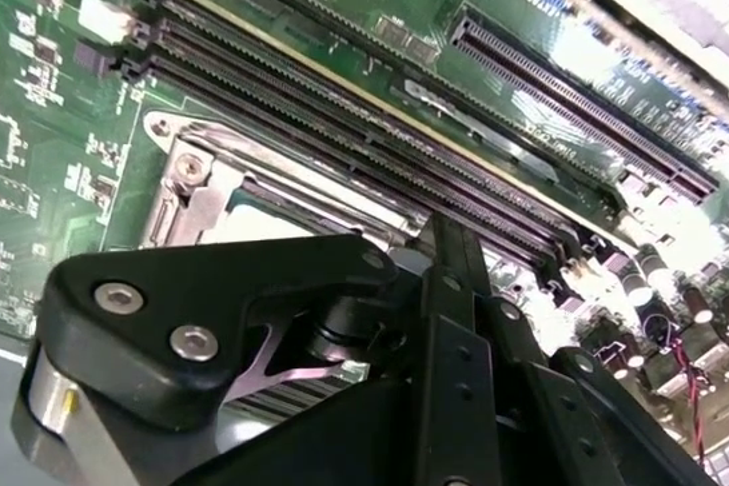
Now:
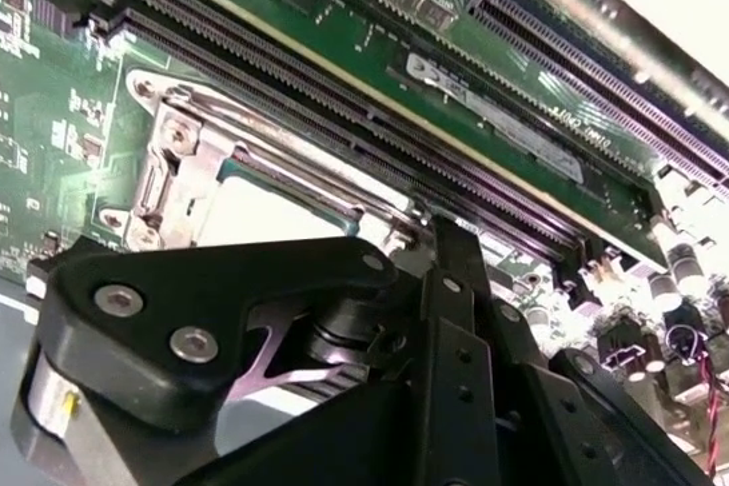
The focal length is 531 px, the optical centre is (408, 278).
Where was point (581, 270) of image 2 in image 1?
[562, 269]
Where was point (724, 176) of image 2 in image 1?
[674, 173]
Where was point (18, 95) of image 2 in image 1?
[37, 142]
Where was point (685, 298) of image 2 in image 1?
[654, 293]
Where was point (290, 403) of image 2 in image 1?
hidden
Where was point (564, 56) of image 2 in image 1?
[533, 76]
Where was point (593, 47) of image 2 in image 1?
[557, 69]
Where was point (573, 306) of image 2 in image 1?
[558, 303]
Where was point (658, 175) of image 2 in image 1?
[619, 180]
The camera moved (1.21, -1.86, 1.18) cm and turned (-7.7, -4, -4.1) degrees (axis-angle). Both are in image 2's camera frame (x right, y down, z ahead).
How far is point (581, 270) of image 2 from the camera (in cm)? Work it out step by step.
Same point in image 1: (562, 269)
Lens distortion: small
Corrected for the turn = (562, 269) rotated by (7.7, 4, 4.1) degrees = (608, 209)
Disparity in y = 209 - 270 = -61 px
Pixels from centre = 209 - 278 = -69 px
Depth = (focal length * move down - pixels from centre * move ahead) / disparity = (531 * (-1.86) - (-69) * 1.18) / (-61) = (-987.66 - (-81.42)) / (-61) = -906.24 / (-61) = 14.9 cm
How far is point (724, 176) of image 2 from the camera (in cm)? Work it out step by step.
Same point in image 1: (674, 173)
Lens distortion: small
Corrected for the turn = (674, 173) rotated by (7.7, 4, 4.1) degrees = (743, 113)
Disparity in y = 113 - 176 = -63 px
Pixels from centre = 113 - 278 = -165 px
Depth = (focal length * move down - pixels from centre * move ahead) / disparity = (531 * (-1.86) - (-165) * 1.18) / (-63) = (-987.66 - (-194.7)) / (-63) = -792.96 / (-63) = 12.6 cm
